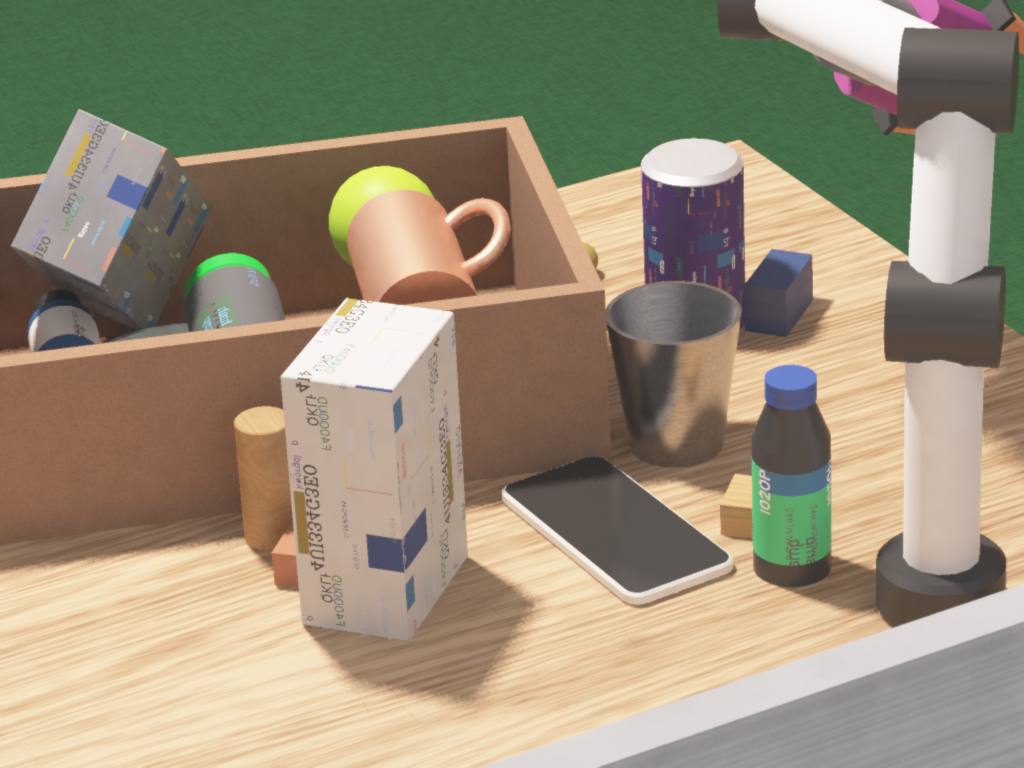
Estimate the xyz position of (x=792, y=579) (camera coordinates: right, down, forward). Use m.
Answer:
(0.163, 0.113, 2.070)

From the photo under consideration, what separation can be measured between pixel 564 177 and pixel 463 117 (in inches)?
8.12

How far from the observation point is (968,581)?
2004 millimetres

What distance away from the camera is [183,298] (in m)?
2.376

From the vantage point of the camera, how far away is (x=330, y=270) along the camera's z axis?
7.830ft

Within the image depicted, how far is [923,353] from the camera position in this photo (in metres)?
1.941

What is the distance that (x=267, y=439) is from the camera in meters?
2.096

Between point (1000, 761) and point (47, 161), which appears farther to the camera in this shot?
point (47, 161)

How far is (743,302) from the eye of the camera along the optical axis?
2.341m

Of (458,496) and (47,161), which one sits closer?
(458,496)

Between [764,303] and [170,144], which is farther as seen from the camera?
[170,144]

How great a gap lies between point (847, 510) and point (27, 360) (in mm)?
497

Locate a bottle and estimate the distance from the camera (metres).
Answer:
(791, 481), 2.038 metres

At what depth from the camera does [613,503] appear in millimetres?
2148

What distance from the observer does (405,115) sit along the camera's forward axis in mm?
4147

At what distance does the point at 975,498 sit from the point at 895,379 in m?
0.294

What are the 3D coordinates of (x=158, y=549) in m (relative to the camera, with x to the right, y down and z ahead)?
(-0.212, 0.099, 2.141)

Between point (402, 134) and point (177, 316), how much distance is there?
19.4 cm

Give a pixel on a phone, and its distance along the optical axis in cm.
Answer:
(617,530), 212.1 cm
